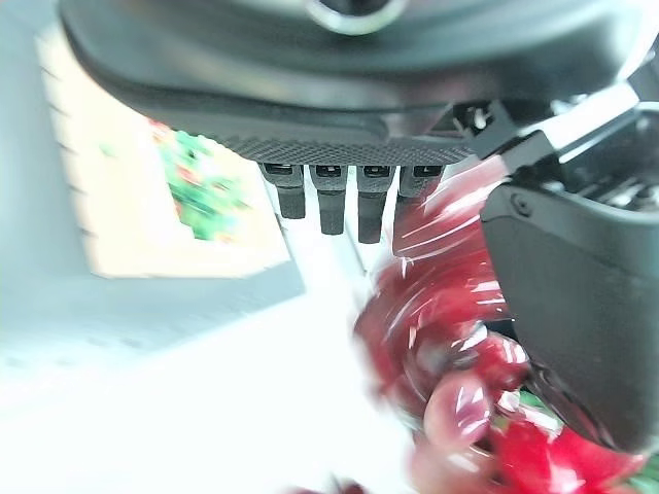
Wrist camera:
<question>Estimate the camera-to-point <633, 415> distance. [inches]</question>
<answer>2.9 inches.</answer>
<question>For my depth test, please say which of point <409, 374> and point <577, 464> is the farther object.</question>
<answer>Point <409, 374>.</answer>
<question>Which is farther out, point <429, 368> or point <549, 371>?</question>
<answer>Point <429, 368>.</answer>
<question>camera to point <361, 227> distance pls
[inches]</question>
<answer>6.1 inches.</answer>
